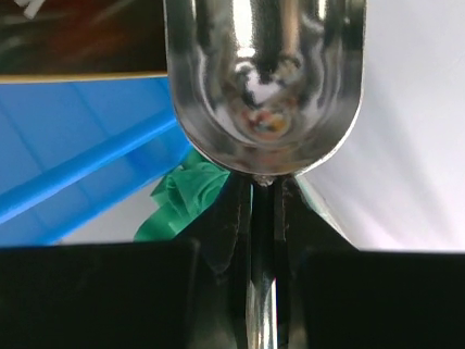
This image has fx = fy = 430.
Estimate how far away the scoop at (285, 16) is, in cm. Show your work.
Actual size ≈ 5.8 cm
Edge pixels: (165, 16), (364, 16)
Size in the image = 364 - 165 = 199 px
Distance = focal length × actual size / size in the image = 430 × 5.8 / 199 = 12.5 cm
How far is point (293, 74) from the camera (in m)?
0.129
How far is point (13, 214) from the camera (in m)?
0.196
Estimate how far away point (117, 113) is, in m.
0.236
